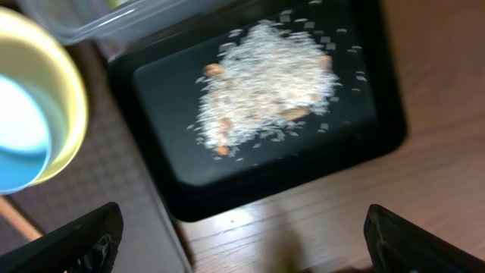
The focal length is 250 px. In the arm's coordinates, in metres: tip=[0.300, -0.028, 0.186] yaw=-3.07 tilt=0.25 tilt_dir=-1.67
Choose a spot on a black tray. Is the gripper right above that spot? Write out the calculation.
Black tray: pixel (206, 186)
Going straight down, the gripper lands at: (234, 134)
Gap right in the picture ≈ -0.035 m
Gap up in the picture ≈ -0.066 m
Picture right, in the arm's axes = (cos(yaw), sin(yaw)) = (cos(-3.07), sin(-3.07)) = (-0.997, -0.072)
Picture up, in the arm's axes = (-sin(yaw), cos(yaw)) = (0.072, -0.997)
Move = gap right * picture right + gap up * picture up = -0.035 * (-0.997, -0.072) + (-0.066) * (0.072, -0.997) = (0.030, 0.068) m
New position = tip + move = (0.300, -0.028) + (0.030, 0.068) = (0.330, 0.040) m
Length of the move = sqrt(0.030^2 + 0.068^2) = 0.074 m
Lined up (within 0.02 m)? 0.074 >= 0.02, so no
